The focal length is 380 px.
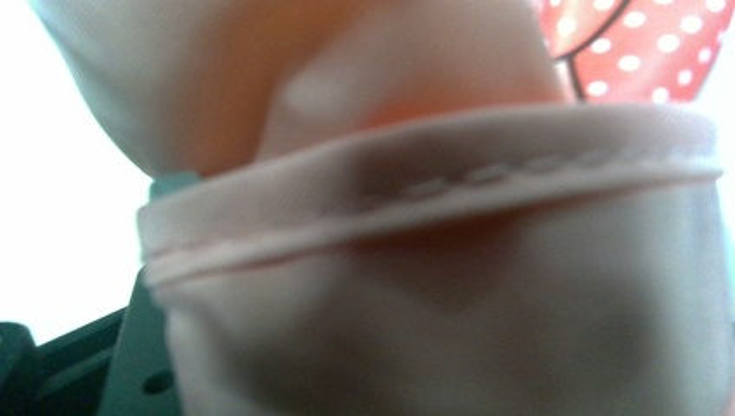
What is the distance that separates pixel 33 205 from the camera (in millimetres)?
229

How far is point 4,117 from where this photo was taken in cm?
24.5

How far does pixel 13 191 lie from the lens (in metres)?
0.231
